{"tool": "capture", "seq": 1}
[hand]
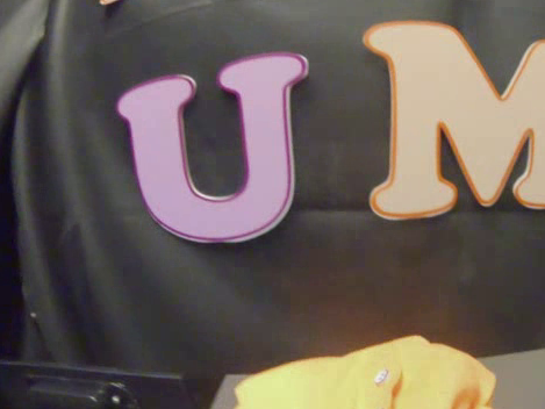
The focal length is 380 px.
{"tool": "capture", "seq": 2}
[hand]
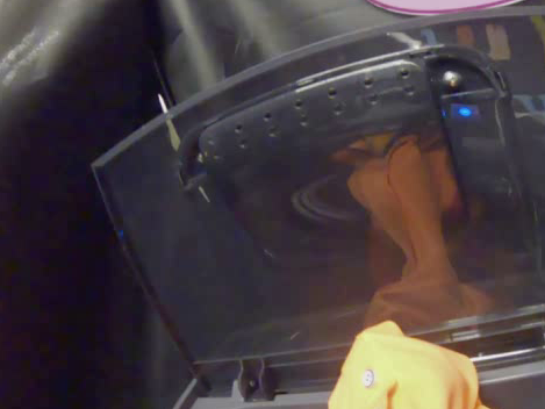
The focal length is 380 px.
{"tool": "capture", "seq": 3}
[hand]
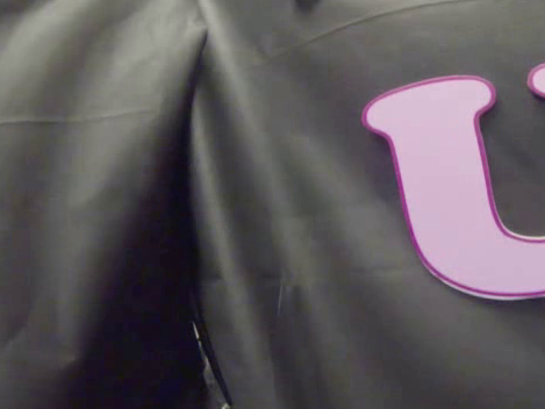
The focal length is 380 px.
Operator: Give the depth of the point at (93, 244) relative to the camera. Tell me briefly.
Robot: Around 0.319 m.
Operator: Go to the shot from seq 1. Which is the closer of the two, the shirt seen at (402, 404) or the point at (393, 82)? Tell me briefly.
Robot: The shirt seen at (402, 404) sits closer.
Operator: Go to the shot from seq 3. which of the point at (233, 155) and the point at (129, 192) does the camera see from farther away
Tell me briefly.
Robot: That's the point at (233, 155).
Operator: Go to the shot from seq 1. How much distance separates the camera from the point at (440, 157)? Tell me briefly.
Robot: 0.441 m, roughly.
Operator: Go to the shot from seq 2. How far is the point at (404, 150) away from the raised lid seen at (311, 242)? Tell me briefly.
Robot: Around 0.080 m, point to point.
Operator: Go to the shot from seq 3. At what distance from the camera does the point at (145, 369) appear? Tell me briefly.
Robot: Looks like 0.344 m.
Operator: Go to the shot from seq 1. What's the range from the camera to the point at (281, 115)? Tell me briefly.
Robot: 0.494 m from the camera.
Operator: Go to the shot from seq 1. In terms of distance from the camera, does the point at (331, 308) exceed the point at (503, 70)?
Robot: Yes
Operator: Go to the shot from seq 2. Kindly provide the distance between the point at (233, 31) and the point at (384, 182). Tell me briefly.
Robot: Roughly 0.408 m in a straight line.
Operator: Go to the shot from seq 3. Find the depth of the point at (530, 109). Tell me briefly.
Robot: That's 0.331 m.
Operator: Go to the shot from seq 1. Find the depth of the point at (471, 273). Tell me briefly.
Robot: Somewhere near 0.473 m.
